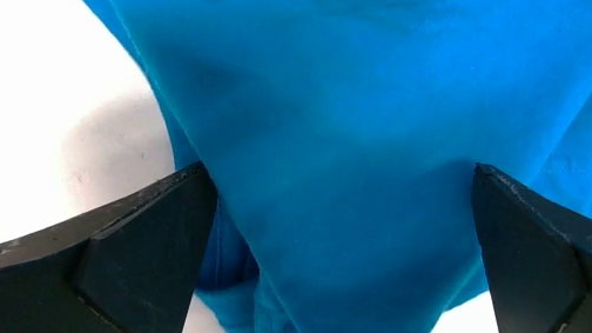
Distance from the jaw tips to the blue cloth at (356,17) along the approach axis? 1.2 in
